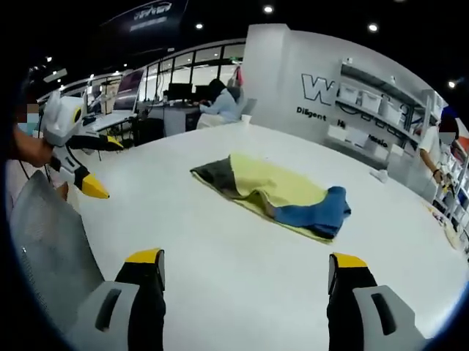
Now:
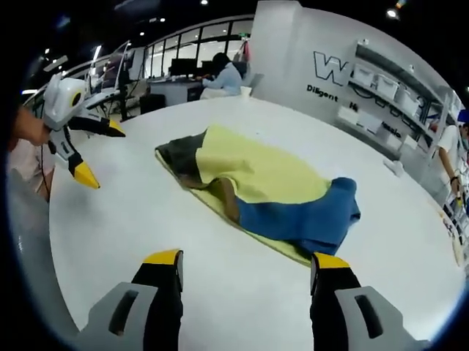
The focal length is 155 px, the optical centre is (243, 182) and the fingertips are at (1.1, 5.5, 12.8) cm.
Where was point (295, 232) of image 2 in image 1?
[309, 221]
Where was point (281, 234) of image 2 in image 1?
[302, 223]
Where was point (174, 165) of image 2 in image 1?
[217, 183]
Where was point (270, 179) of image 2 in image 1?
[287, 190]
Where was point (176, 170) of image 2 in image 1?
[218, 186]
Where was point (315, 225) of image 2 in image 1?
[321, 216]
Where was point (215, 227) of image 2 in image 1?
[259, 222]
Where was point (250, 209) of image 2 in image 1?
[279, 210]
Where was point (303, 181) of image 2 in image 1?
[308, 191]
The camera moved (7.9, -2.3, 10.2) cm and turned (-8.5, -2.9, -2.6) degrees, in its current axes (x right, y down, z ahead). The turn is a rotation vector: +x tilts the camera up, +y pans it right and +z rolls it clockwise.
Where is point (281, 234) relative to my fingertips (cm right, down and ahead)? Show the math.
Match in image 1: (302, 223)
Lens distortion: too large to triangulate
Estimated depth ≈ 19.1 cm
Right of the camera ≈ 5.0 cm
Down from the camera ≈ 6.8 cm
Offset = (right, down, depth) - fingertips = (5.0, 6.8, 19.1) - (1.1, 5.5, 12.8) = (3.9, 1.3, 6.3) cm
Between the fingers? no
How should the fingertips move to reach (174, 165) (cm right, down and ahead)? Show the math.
Match in image 1: (217, 183)
Lens distortion: too large to triangulate
Estimated depth ≈ 25.4 cm
Right of the camera ≈ -12.1 cm
Down from the camera ≈ -3.0 cm
Offset = (right, down, depth) - fingertips = (-12.1, -3.0, 25.4) - (1.1, 5.5, 12.8) = (-13.2, -8.5, 12.6) cm
Between the fingers? no
